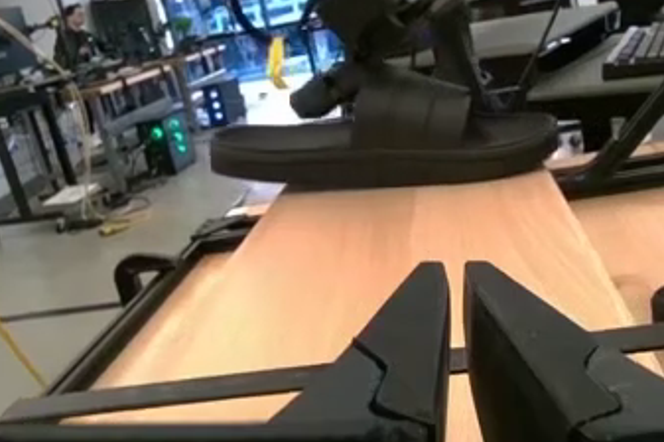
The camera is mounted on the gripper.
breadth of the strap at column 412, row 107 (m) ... 0.057
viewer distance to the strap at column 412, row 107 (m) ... 0.449
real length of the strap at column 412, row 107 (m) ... 0.081
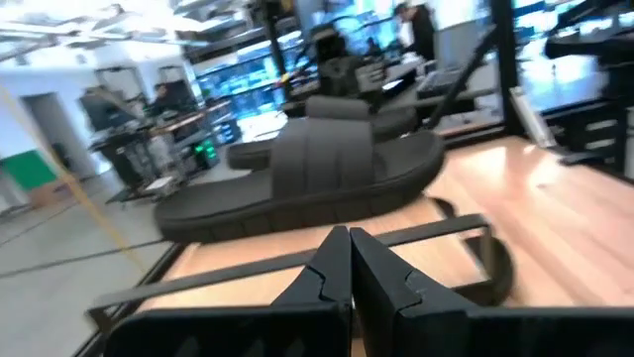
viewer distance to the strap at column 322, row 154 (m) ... 0.234
